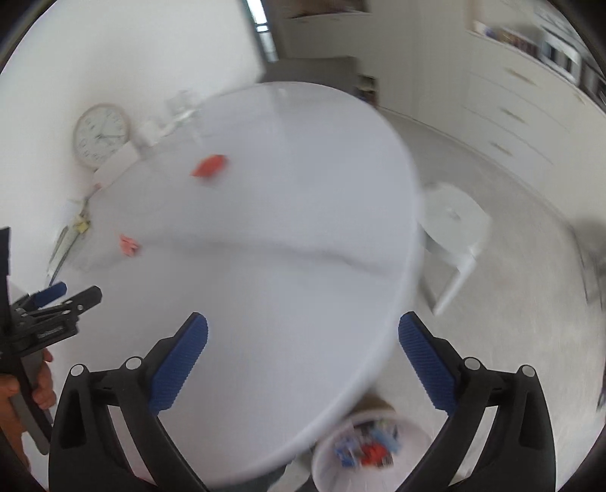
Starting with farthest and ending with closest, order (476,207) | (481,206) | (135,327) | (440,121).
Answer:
(440,121) → (481,206) → (476,207) → (135,327)

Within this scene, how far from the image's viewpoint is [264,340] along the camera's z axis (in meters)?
0.252

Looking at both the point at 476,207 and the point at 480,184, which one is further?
the point at 480,184

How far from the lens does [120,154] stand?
573 mm

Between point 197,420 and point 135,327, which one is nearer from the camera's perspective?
point 197,420

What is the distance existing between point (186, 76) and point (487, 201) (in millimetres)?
1709

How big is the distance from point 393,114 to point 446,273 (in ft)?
5.052

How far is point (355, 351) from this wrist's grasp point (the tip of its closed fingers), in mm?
132

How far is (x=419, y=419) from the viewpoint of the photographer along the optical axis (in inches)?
25.64

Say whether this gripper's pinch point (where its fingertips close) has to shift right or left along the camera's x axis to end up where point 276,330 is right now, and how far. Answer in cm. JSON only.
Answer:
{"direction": "left", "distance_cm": 3.1}

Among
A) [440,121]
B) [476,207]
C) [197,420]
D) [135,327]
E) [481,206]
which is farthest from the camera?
[440,121]

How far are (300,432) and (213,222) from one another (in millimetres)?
332

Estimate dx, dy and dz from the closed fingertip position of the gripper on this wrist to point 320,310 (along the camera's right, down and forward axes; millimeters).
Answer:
(20, 33, 128)

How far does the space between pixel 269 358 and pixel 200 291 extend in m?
0.139

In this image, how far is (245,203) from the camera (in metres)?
0.373

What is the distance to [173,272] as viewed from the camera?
332mm

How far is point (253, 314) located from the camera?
271 mm

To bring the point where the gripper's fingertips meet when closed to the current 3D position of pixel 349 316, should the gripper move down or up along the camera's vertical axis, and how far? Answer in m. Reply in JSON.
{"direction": "down", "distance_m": 0.037}

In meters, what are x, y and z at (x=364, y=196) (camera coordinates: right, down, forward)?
(0.092, -0.078, 0.330)

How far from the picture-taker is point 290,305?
0.877 feet

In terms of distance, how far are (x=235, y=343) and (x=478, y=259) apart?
1194 mm

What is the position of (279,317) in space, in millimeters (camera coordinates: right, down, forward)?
(-27, 80, 262)

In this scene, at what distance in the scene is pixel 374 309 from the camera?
0.244 m

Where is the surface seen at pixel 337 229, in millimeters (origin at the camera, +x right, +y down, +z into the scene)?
(47, -26, 310)

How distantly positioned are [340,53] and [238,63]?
1.453 m

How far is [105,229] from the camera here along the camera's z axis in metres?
0.465

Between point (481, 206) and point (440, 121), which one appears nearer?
point (481, 206)
